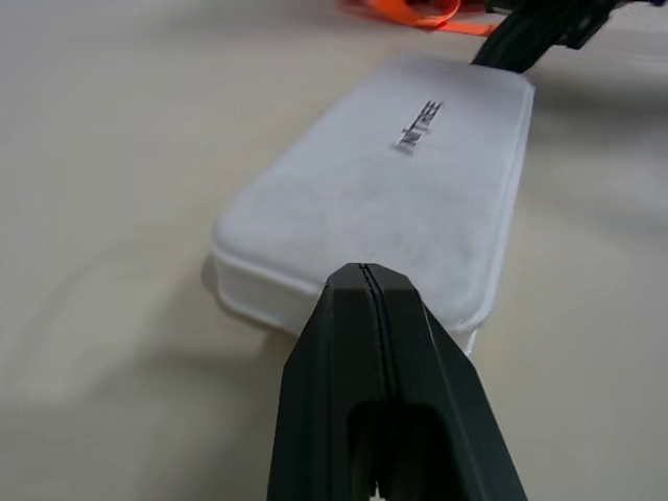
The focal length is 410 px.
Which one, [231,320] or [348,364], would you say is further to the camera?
[231,320]

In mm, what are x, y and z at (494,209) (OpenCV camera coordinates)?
(49, -13, 127)

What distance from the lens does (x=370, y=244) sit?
112 millimetres

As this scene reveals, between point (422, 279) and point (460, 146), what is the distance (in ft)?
0.228

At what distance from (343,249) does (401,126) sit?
0.239 feet

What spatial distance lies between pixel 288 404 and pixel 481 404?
2.8 cm

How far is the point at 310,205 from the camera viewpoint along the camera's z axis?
4.83 inches

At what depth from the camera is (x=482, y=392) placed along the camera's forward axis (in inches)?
2.45

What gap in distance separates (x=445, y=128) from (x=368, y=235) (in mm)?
71

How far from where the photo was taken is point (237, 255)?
11.1cm

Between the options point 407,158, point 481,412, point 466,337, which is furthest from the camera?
point 407,158

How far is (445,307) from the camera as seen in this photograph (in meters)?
0.100

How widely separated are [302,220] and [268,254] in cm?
1.5

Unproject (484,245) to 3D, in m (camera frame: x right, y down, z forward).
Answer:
(0.042, -0.002, 0.115)

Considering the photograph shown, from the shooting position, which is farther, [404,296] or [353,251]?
[353,251]

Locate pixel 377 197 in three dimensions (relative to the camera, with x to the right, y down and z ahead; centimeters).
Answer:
(1.3, -1.7, 12.7)

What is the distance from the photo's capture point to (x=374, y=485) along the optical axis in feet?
0.212

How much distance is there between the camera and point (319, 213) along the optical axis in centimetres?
12.1

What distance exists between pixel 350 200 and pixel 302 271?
0.102ft

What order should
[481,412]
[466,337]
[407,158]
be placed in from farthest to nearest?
[407,158]
[466,337]
[481,412]

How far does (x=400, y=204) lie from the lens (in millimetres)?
125

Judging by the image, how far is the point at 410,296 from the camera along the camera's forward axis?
0.244 feet

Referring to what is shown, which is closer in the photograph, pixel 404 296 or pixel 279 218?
pixel 404 296
